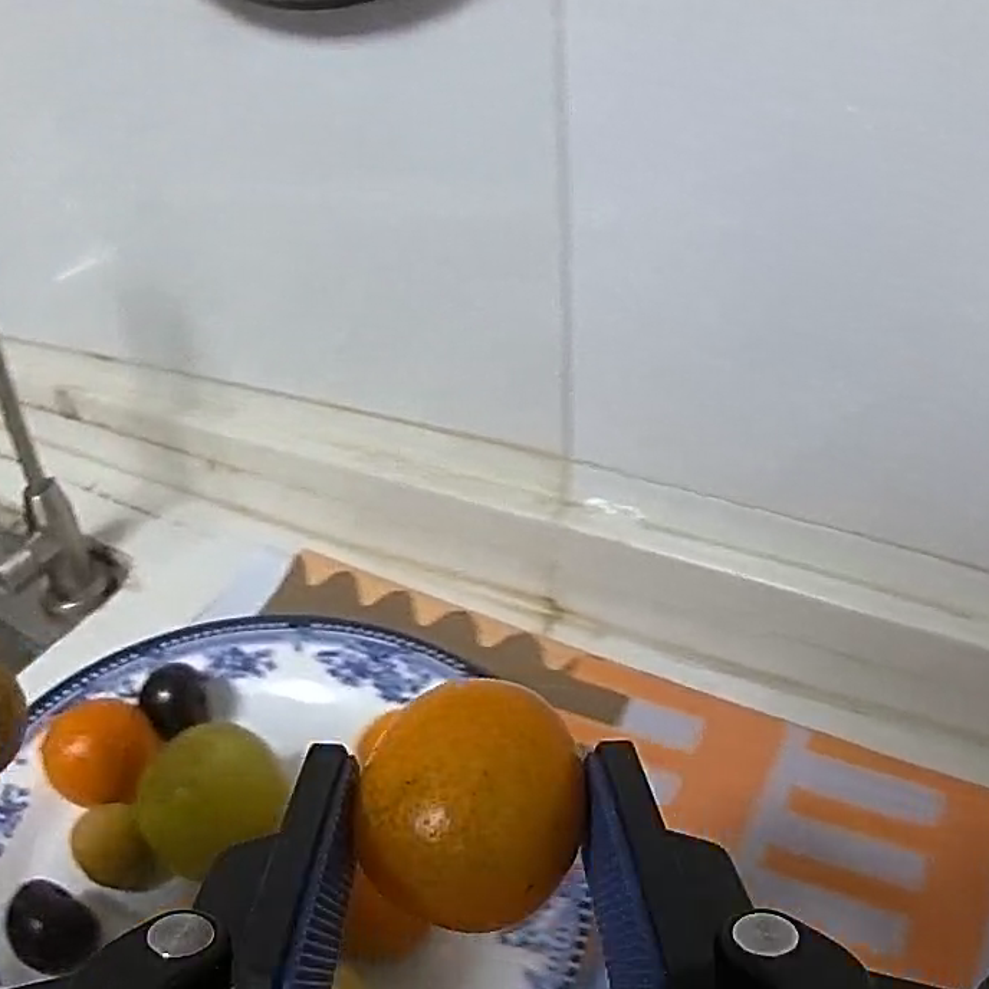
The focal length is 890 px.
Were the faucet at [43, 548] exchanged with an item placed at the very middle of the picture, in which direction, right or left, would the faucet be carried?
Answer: Right.
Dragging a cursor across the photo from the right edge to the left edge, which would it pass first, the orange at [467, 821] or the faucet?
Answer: The orange.
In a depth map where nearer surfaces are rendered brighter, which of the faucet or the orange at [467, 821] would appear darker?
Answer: The faucet.
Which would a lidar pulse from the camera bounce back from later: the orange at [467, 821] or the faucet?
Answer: The faucet.
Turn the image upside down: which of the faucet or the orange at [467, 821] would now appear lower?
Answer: The faucet.
